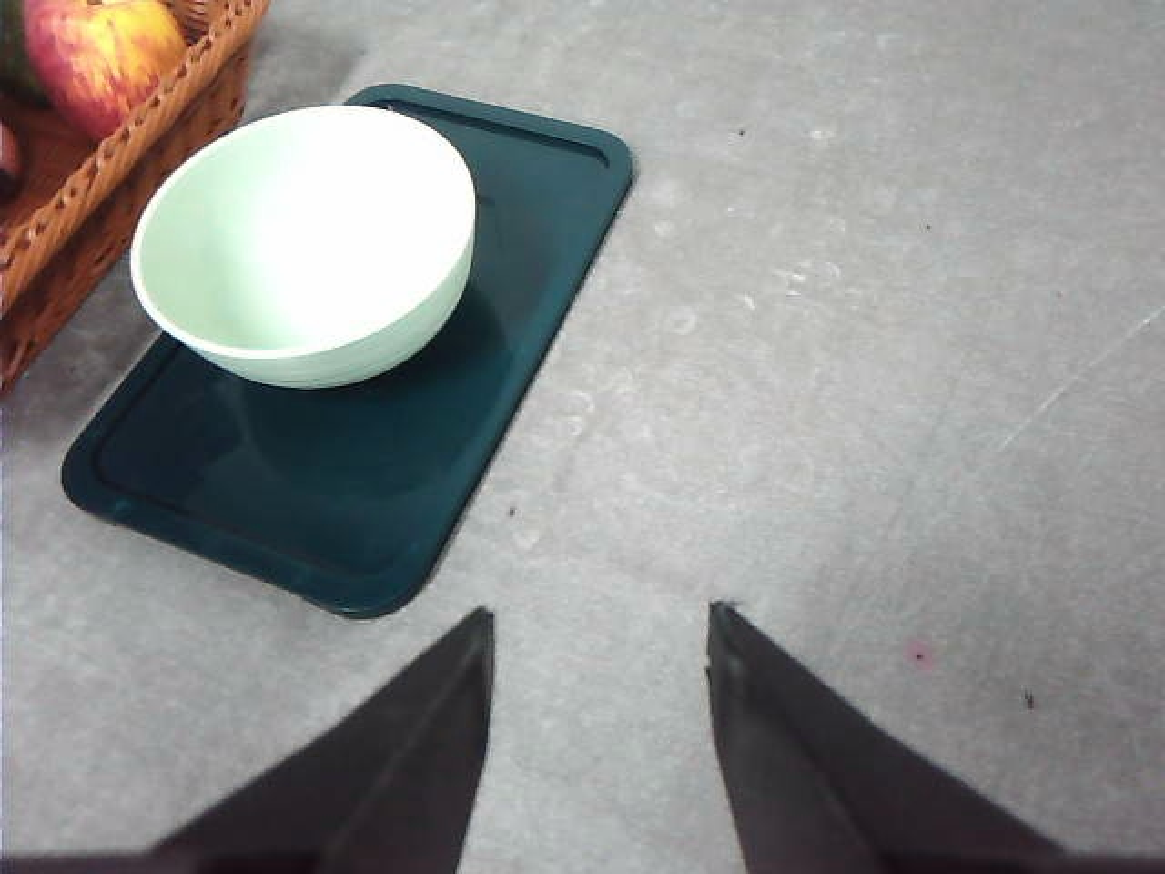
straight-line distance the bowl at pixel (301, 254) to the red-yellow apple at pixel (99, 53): 5.4 inches
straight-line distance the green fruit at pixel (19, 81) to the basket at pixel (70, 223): 6.1 inches
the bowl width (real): 4.8 inches
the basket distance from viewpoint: 12.9 inches
